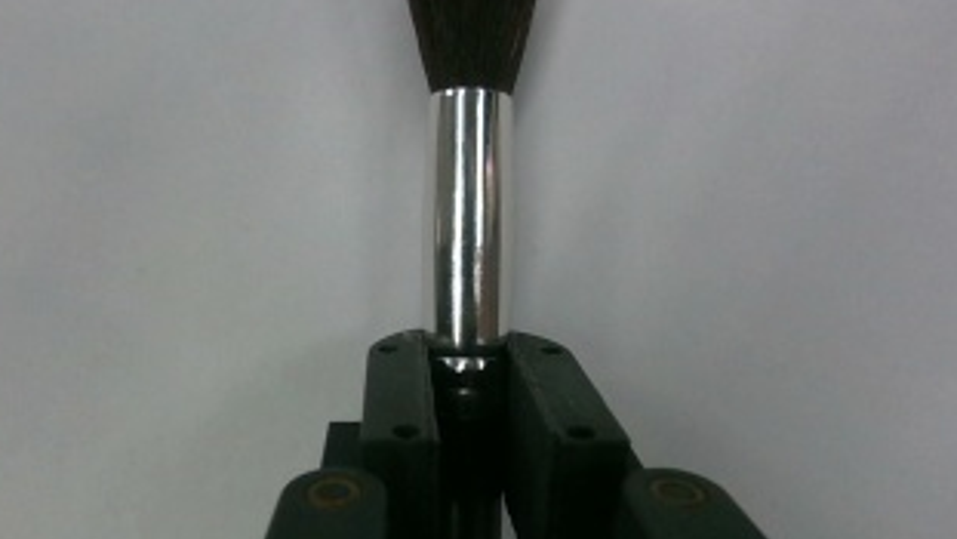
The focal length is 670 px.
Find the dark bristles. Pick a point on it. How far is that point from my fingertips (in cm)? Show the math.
Where the fingertips would meet: at (466, 386), depth: about 11.4 cm
Dark bristles: at (475, 26), depth: about 8.7 cm
Forward = object depth - fingertip depth = 8.7 - 11.4 = -2.7 cm
Right of the fingertips: about -0.1 cm
Down from the fingertips: about -4.9 cm
Straight-line distance = sqrt(forward^2 + right^2 + down^2) = sqrt((-2.7)^2 + (-0.1)^2 + (-4.9)^2) = 5.6 cm
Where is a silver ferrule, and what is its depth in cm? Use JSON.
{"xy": [472, 220], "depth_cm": 9.1}
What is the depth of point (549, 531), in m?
0.074
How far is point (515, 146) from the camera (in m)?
0.101
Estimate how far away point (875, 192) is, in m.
0.107
